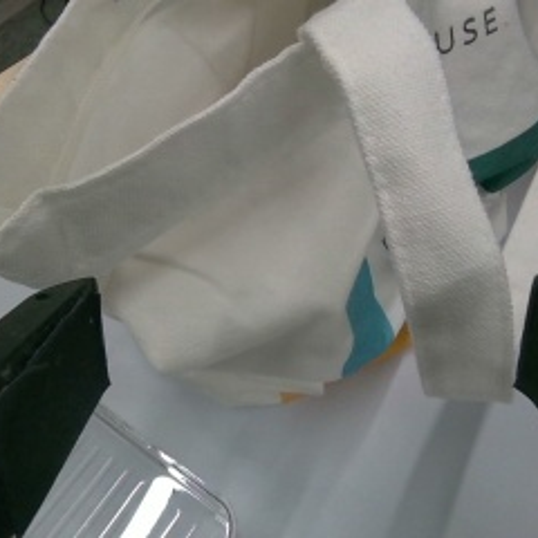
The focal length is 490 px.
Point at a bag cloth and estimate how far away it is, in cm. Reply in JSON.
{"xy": [223, 140], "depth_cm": 12.2}
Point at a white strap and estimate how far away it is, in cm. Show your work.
Position in the image: (368, 34)
Opposite edges: (381, 214), (472, 183)
Size in pixels = √((472 - 381)² + (214 - 183)²) = 96 px
True size ≈ 2.1 cm
Depth = focal length · true size / size in pixels = 490 · 2.1 / 96 = 10.7 cm
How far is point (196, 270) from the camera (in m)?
0.154
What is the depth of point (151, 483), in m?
0.239
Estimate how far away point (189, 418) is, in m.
0.257
